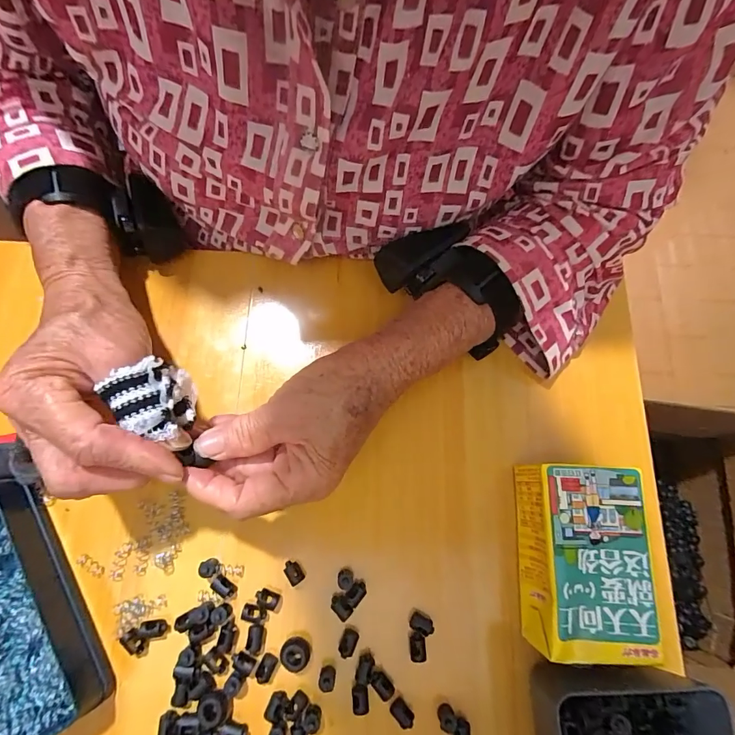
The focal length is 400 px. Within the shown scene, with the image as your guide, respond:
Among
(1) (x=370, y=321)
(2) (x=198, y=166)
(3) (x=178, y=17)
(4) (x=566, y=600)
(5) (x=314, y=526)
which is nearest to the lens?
(3) (x=178, y=17)

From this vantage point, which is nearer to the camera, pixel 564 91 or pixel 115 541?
pixel 564 91

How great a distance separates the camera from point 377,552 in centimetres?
26.6

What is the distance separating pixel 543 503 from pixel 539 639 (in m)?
0.080

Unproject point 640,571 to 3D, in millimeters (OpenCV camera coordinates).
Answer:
(156, 116, 226)

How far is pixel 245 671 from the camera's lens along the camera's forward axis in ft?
0.778

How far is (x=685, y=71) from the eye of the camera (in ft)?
0.643

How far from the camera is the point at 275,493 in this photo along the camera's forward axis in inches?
8.42

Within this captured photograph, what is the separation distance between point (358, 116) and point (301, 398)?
6.00 inches

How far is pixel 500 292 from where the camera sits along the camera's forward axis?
0.823 feet

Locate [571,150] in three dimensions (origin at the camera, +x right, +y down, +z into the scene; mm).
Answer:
(120, -128, 238)

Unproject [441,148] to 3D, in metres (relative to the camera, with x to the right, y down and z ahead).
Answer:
(0.042, -0.124, 0.229)

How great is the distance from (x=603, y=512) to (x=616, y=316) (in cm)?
15.6

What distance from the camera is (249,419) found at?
0.723 ft

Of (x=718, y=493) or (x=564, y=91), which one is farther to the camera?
(x=718, y=493)

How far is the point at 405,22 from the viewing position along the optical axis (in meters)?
0.178

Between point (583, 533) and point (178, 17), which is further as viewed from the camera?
point (583, 533)

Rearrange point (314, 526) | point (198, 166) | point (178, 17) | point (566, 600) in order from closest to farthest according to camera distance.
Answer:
point (178, 17)
point (566, 600)
point (198, 166)
point (314, 526)

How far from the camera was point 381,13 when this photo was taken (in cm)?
18.0

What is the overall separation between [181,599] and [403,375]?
0.201m

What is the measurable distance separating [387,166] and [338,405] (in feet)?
0.466

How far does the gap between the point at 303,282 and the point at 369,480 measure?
0.158m

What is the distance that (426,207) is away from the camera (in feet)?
0.859
